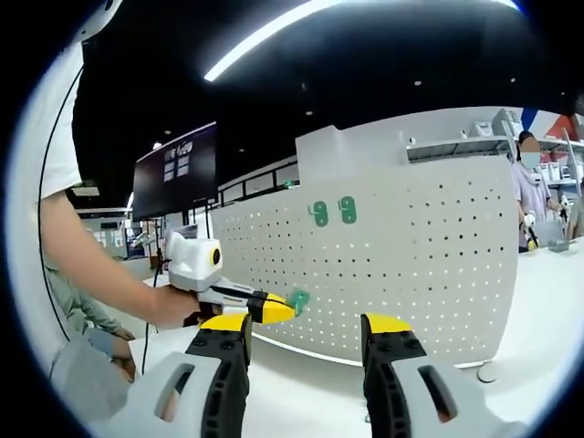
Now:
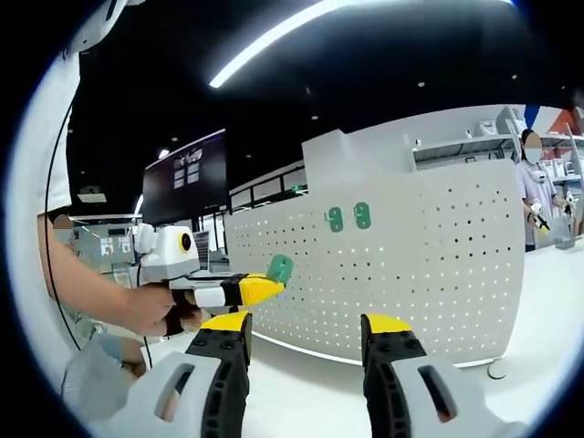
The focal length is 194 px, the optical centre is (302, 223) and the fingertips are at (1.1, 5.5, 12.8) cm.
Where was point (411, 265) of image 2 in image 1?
[399, 262]
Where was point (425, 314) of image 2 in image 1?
[412, 313]
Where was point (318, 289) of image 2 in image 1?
[303, 285]
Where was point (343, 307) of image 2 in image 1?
[327, 304]
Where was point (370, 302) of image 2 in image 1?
[355, 300]
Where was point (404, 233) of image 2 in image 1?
[391, 229]
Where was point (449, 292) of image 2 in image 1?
[438, 292]
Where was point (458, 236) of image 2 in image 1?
[448, 234]
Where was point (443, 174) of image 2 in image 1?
[434, 169]
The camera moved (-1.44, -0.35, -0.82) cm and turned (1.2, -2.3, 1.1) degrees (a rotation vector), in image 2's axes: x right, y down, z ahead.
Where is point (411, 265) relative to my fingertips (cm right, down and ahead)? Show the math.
In image 1: (399, 262)
Lens distortion: too large to triangulate
Depth ≈ 27.2 cm
Right of the camera ≈ 17.7 cm
Down from the camera ≈ 6.7 cm
Offset = (right, down, depth) − fingertips = (17.7, 6.7, 27.2) − (1.1, 5.5, 12.8) = (16.6, 1.2, 14.4) cm
Would closing now pinch that exact spot? no
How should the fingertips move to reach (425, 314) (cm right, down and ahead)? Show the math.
In image 1: (412, 313)
Lens distortion: too large to triangulate
Depth ≈ 25.5 cm
Right of the camera ≈ 21.1 cm
Down from the camera ≈ 15.5 cm
Offset = (right, down, depth) − fingertips = (21.1, 15.5, 25.5) − (1.1, 5.5, 12.8) = (20.0, 10.0, 12.7) cm
Would closing now pinch that exact spot? no
